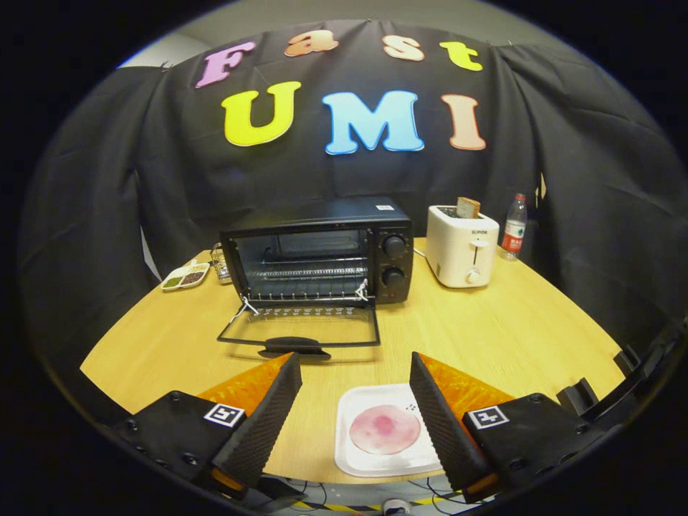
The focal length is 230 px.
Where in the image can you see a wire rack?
(307, 272)

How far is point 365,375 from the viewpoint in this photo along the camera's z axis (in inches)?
11.24

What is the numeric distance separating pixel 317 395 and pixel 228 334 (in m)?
0.22

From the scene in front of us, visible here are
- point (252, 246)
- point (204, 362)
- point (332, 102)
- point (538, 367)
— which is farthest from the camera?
point (332, 102)

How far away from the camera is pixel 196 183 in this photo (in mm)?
763

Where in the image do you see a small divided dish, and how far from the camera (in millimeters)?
(185, 274), 607 millimeters

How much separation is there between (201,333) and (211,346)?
0.186 ft

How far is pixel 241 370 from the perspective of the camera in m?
0.30

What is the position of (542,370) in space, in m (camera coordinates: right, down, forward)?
(0.293, 0.193, 0.215)

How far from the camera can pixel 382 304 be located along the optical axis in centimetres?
42.7

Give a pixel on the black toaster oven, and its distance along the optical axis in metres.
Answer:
[320,247], 0.591 metres

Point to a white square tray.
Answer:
(365, 458)

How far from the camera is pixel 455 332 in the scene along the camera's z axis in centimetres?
33.7

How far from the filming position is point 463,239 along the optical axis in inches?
16.23

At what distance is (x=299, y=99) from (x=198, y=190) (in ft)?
1.83

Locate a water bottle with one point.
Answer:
(514, 226)

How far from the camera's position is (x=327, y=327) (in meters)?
0.39

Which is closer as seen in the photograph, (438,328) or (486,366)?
(486,366)

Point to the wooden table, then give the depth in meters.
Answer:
(507, 337), 0.298 meters

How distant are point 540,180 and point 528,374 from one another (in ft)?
2.91

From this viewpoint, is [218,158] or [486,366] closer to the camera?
[486,366]

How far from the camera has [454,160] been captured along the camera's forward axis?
0.75m

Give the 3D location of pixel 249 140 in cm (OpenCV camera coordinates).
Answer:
(-35.9, -50.1, 72.4)
